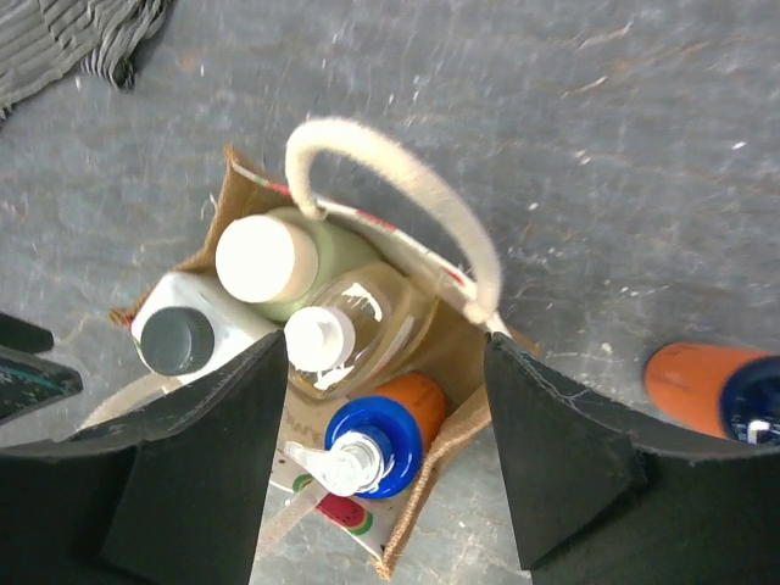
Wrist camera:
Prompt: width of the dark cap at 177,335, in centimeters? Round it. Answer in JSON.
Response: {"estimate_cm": 4}

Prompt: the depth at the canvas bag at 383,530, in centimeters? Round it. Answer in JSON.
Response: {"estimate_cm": 26}

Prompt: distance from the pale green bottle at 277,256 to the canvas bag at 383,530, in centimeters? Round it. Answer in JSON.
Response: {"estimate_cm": 16}

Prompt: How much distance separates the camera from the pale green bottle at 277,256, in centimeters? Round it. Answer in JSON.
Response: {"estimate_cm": 25}

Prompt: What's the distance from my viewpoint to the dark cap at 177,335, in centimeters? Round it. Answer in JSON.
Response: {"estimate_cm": 24}

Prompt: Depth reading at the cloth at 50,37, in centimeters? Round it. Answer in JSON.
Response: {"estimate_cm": 47}

